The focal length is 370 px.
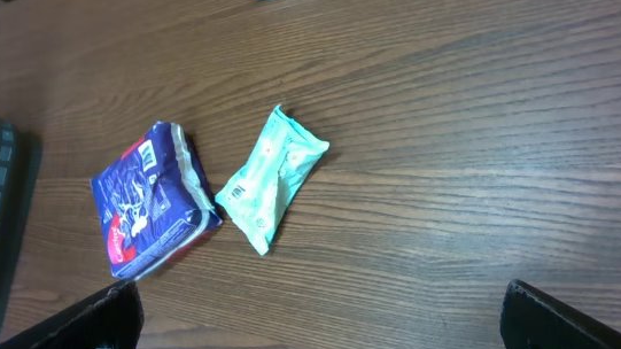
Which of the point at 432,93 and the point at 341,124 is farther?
the point at 341,124

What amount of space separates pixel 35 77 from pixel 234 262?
1.852ft

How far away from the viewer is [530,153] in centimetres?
28.2

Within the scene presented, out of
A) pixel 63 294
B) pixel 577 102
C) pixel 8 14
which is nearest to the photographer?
pixel 577 102

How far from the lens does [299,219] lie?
367 mm

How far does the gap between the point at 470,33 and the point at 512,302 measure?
0.293 metres

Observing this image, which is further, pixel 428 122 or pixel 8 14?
pixel 8 14

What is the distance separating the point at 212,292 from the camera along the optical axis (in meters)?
0.401

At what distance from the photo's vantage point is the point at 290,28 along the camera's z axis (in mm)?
415

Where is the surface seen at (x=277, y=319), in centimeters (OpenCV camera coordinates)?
(-3.2, 13.9, 36.0)

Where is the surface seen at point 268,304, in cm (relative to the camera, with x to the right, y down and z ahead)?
(-4.1, 12.7, 36.8)

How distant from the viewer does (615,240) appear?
0.250 meters

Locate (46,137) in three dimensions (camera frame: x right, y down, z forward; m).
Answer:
(-0.432, -0.061, 0.612)

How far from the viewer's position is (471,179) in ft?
0.983

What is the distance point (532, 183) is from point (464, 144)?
0.059 meters

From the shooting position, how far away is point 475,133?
0.304 metres

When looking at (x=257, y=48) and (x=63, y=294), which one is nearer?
(x=257, y=48)

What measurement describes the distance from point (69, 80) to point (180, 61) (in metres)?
0.256

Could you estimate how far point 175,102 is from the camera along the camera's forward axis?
0.482 metres

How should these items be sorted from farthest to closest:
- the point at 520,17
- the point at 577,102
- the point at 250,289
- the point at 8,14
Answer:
the point at 8,14, the point at 250,289, the point at 520,17, the point at 577,102

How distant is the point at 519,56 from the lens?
29.8 cm

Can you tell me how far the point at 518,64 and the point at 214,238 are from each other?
339 millimetres

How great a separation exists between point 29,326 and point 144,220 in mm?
326
